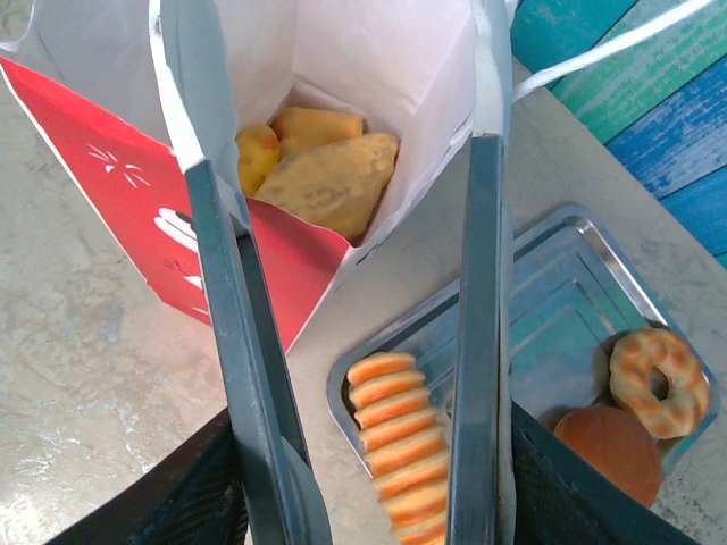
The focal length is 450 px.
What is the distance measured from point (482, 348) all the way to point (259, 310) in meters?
0.047

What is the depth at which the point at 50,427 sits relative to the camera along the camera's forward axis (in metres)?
0.317

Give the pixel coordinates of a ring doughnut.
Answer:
(659,380)

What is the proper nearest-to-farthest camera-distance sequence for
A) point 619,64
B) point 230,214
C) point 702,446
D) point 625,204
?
point 230,214, point 702,446, point 619,64, point 625,204

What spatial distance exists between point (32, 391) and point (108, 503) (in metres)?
0.340

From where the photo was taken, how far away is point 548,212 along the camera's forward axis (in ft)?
1.575

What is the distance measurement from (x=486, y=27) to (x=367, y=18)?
0.723ft

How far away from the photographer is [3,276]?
0.337 metres

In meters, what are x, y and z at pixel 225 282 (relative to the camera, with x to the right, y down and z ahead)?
(-0.027, 0.002, 0.087)

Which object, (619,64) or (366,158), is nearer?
(366,158)

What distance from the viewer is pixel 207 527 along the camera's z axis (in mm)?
70

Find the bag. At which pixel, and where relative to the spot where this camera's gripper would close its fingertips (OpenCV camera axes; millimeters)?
(375, 68), offset (7, -181, 231)

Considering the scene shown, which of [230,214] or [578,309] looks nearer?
[230,214]

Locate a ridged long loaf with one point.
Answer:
(398, 443)

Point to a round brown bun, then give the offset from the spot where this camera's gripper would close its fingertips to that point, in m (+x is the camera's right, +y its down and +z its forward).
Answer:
[613, 454], offset (0.204, 0.119, 0.265)

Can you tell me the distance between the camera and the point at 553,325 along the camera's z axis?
440mm

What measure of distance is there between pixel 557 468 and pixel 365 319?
1.097ft

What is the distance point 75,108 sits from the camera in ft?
0.405

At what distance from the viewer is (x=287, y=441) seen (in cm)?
8.7

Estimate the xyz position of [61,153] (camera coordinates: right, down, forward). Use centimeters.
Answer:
(-10.8, -4.1, 15.7)

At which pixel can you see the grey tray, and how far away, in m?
[568,295], 0.455 m

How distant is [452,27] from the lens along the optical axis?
0.271m
